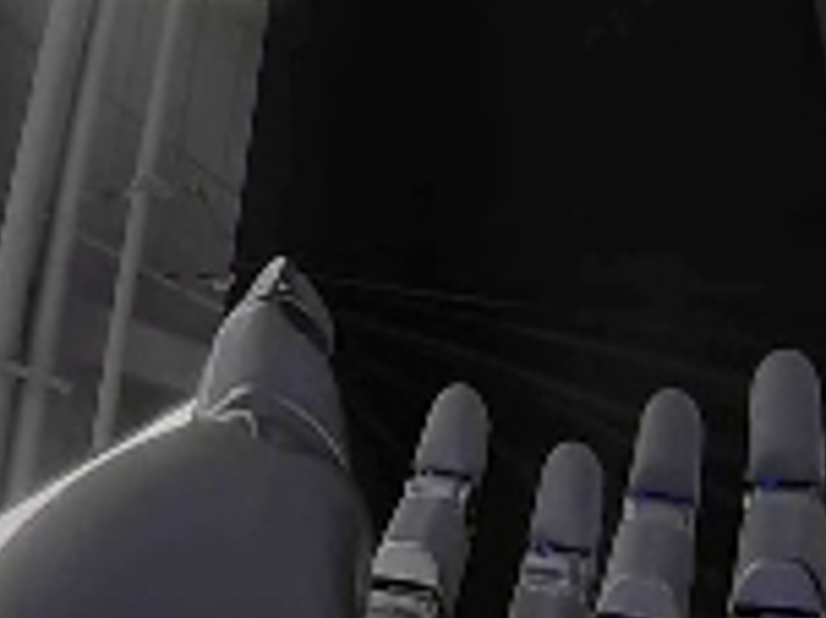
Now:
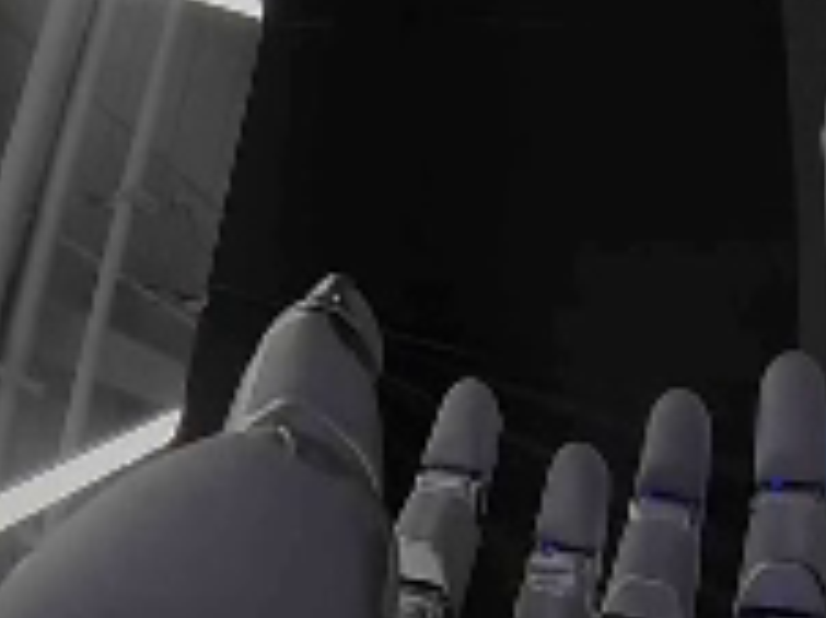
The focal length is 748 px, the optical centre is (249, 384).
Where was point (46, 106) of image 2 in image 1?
[56, 104]
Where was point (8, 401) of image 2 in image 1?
[37, 404]
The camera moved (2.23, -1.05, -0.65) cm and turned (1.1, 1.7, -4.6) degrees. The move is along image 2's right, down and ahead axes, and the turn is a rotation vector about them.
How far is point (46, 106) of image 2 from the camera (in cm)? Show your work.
In image 1: (56, 104)
Lens distortion: too large to triangulate
Estimated depth ≈ 227.0 cm
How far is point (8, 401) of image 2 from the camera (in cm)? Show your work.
In image 1: (37, 404)
Lens distortion: small
Without the rotation = (37, 404) rotated by (-1.1, -1.7, 4.6) degrees = (11, 400)
Disparity in x = 11 − 8 = 3 px, too small to triangulate
Estimated depth ≈ 228.0 cm
